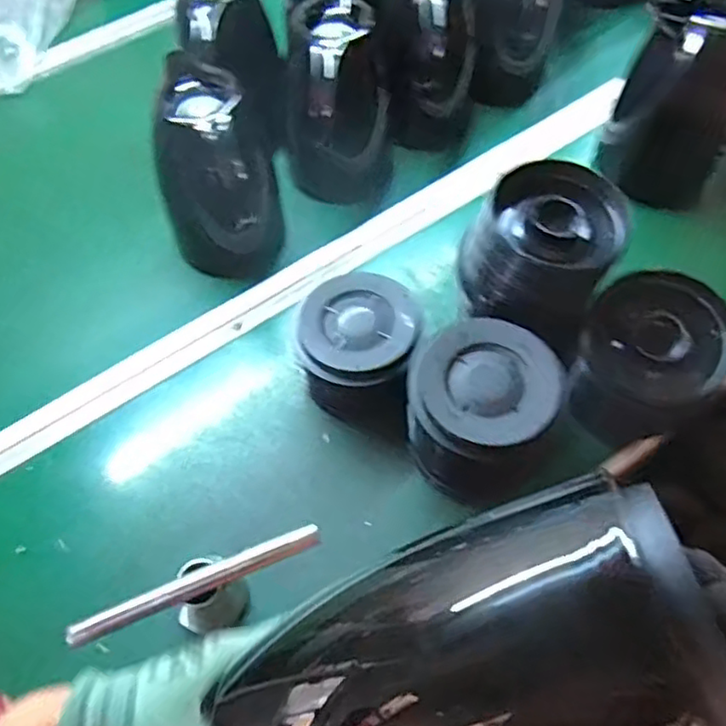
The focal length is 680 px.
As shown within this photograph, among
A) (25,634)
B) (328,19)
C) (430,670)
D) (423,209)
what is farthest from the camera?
(423,209)

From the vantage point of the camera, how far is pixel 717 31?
0.664 m

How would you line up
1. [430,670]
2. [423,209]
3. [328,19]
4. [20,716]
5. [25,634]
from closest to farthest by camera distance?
[430,670] → [20,716] → [25,634] → [328,19] → [423,209]

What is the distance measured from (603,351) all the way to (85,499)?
0.494 meters

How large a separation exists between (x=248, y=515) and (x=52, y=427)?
8.61 inches

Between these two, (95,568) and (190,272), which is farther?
(190,272)

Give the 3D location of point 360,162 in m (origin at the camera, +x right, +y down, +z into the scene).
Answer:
(-0.004, -0.236, 0.791)

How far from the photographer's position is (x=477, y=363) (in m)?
0.558

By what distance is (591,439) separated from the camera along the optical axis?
63.0cm

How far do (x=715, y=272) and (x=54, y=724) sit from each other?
29.41 inches

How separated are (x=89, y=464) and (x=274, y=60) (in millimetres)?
459

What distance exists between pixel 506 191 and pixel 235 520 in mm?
387

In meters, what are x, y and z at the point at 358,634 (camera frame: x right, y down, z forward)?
(-0.002, 0.113, 0.286)

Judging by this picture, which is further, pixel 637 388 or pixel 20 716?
pixel 637 388

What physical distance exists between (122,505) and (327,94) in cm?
43.8

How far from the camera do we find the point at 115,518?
0.622 metres

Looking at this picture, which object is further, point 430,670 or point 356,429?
point 356,429

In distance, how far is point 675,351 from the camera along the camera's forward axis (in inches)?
23.42

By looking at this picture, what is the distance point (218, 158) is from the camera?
613 mm

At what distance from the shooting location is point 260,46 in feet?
2.358

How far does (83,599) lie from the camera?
23.59 inches

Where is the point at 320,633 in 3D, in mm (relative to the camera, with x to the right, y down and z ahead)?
(-18, 115, 290)

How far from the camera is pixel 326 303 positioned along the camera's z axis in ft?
2.076
